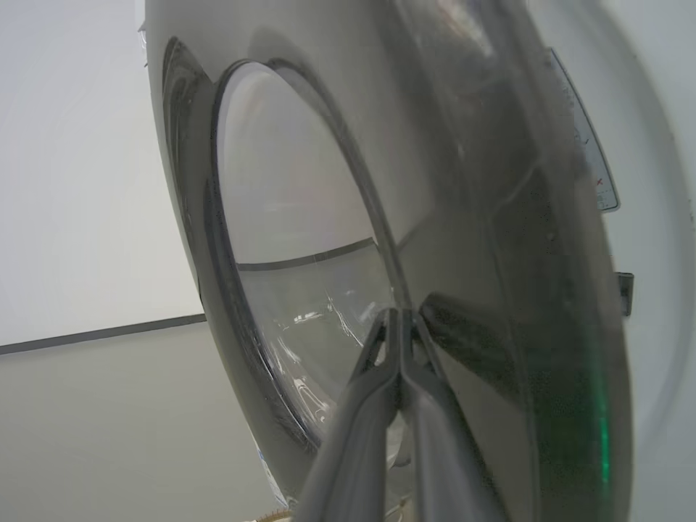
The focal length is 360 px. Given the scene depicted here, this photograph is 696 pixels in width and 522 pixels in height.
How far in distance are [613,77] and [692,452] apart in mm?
142

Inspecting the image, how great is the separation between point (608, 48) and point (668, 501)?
17.7cm

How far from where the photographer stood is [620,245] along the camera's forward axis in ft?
0.424

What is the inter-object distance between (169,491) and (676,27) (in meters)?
0.861

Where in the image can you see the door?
(505, 290)

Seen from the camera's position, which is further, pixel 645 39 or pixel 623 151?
pixel 623 151

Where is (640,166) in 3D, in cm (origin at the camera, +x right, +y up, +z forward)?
(10.2, 3.3, 11.3)

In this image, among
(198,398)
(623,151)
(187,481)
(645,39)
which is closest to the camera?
(645,39)

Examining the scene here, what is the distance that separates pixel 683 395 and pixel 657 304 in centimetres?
3.4

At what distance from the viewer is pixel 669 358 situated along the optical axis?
0.120 meters

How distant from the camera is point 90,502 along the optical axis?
0.682m

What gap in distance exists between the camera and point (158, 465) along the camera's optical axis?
2.414ft

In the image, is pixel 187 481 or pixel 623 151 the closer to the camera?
pixel 623 151

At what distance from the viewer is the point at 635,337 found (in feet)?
0.441

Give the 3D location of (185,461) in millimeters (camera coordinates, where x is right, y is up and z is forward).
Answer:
(-318, -396, 732)

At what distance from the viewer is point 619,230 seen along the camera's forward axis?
0.128 meters

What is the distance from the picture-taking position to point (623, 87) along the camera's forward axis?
0.108 m

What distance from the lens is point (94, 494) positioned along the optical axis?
68.9cm
